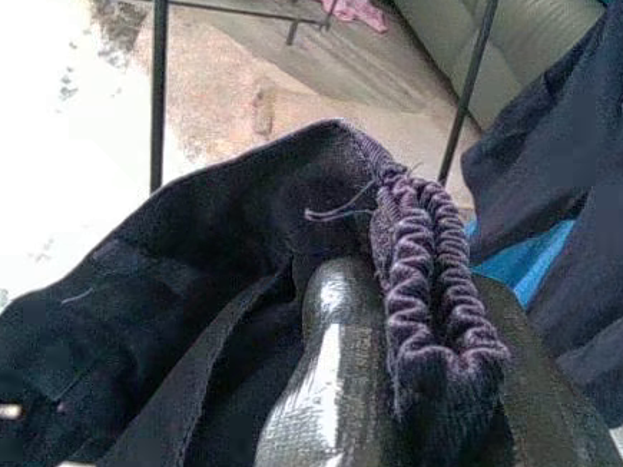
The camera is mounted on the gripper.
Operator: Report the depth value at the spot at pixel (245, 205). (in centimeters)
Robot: 13.6 centimeters
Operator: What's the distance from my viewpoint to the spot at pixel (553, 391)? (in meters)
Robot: 0.062 meters
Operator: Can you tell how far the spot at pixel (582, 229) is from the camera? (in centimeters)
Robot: 53.8 centimeters
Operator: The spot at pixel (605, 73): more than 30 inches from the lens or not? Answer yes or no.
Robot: no
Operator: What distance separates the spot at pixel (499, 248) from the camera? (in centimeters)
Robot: 62.2 centimeters
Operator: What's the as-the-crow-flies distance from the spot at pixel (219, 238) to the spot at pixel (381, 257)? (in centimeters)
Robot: 7.4 centimeters
